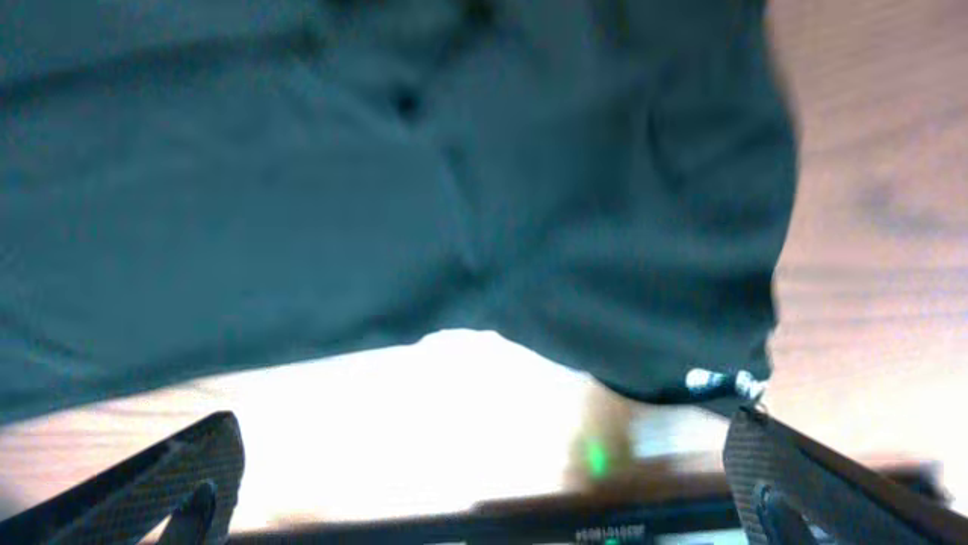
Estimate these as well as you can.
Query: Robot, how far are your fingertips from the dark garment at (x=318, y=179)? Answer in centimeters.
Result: About 18.6 centimeters.
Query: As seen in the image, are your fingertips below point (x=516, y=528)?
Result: No.
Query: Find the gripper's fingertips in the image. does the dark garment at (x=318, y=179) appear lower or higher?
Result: Higher.
